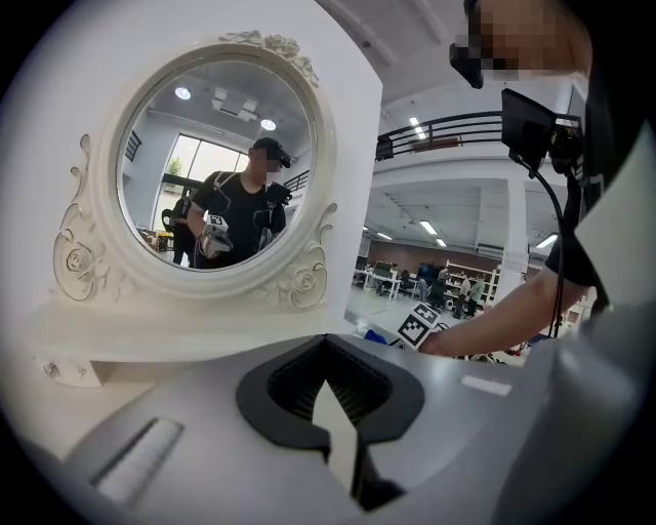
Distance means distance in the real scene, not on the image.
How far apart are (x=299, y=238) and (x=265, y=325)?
0.747 feet

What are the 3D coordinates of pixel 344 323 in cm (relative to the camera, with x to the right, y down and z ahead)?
(6.0, 18.5, 43.4)

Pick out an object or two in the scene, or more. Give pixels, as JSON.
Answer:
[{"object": "mirror", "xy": [220, 180]}]

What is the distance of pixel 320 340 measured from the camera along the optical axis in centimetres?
9.6

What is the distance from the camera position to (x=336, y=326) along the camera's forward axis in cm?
40.6

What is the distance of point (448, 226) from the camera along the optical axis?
11.934ft

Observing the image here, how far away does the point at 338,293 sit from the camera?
1.815ft

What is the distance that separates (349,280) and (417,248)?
559.7 cm

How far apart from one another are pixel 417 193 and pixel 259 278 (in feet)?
10.578

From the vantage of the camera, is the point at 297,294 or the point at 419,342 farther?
the point at 297,294

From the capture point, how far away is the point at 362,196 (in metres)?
0.554

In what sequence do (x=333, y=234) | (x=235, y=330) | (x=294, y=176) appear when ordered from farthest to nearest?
1. (x=333, y=234)
2. (x=294, y=176)
3. (x=235, y=330)

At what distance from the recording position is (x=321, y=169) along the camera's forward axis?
0.372 m

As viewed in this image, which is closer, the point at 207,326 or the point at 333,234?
the point at 207,326

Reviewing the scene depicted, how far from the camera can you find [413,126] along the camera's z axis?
7.034 ft

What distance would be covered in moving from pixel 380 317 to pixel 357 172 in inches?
137.39

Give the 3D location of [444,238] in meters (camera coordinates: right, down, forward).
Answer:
(4.024, -0.739, 4.423)

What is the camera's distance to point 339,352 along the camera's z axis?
8.5 centimetres
